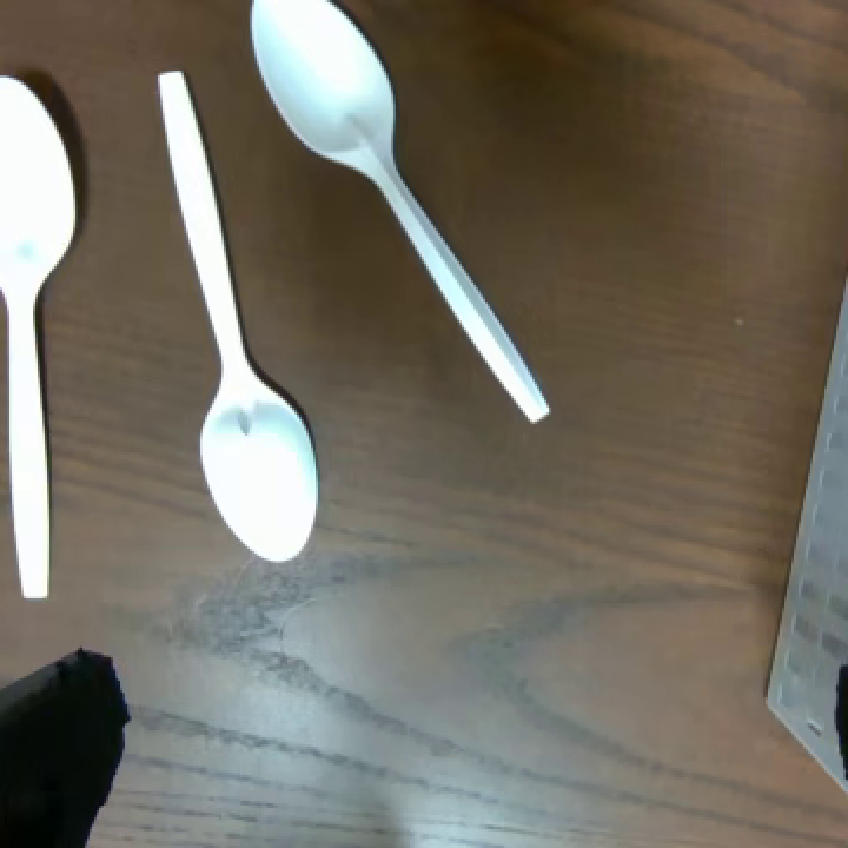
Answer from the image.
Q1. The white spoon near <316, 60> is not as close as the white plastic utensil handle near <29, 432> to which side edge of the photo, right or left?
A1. Left.

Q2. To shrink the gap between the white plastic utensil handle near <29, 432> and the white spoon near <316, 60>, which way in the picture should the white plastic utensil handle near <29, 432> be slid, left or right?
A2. Right.

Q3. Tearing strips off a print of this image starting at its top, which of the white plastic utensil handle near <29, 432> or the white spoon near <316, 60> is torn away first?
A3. The white spoon.

